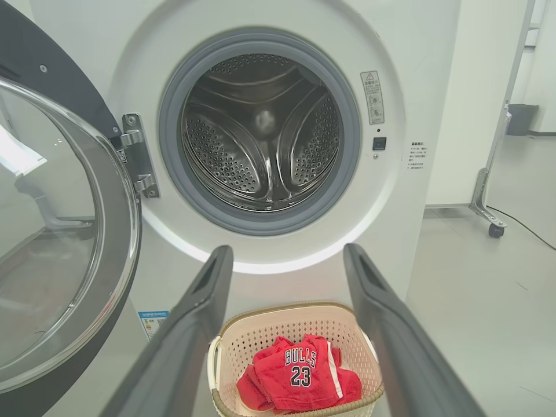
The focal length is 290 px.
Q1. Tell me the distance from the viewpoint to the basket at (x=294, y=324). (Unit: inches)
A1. 22 in.

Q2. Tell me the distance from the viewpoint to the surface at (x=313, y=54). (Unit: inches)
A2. 14 in.

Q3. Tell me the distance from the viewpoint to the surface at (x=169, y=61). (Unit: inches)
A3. 15 in.

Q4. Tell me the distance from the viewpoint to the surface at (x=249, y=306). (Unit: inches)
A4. 21 in.

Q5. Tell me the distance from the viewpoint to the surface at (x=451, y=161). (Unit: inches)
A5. 41 in.

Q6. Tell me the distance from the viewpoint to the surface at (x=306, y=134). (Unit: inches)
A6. 29 in.

